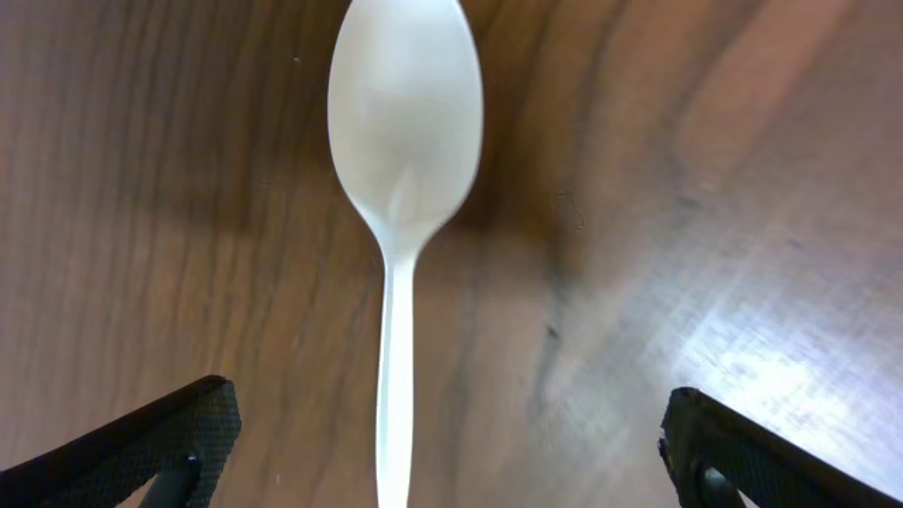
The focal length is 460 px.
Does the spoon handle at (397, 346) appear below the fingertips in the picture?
No.
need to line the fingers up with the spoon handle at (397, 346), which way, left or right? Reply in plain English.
To grasp the spoon handle at (397, 346), the jaws have to slide left.
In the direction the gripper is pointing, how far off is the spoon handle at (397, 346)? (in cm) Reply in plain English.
The along-axis distance from the fingertips to the spoon handle at (397, 346) works out to 4.1 centimetres.
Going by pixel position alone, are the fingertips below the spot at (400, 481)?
No.
